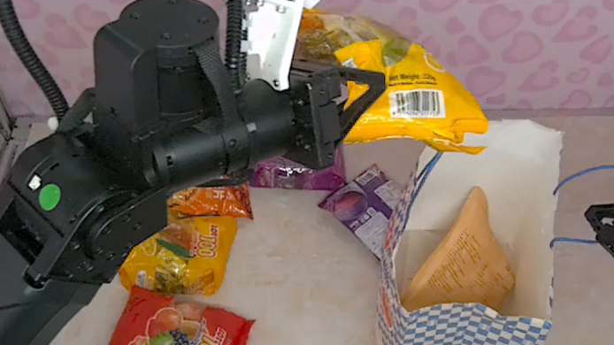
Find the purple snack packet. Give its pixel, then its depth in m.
(368, 203), 1.067 m
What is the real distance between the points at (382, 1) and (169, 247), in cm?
52.5
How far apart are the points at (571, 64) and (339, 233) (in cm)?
53.6
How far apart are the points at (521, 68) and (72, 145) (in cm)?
98.1
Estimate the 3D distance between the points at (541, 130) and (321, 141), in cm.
50.4
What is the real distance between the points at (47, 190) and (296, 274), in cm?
67.6
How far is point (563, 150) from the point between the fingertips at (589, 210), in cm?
10.5
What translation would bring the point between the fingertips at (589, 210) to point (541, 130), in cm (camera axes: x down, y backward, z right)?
-9.7, -11.4, -1.0
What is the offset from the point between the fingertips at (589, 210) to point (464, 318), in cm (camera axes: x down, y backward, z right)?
11.3, 2.4, -14.5
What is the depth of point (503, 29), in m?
1.126
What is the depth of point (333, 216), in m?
1.071
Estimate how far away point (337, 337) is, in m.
0.959
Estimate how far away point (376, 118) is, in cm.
51.7
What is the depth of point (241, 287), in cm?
100.8
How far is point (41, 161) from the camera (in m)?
0.384
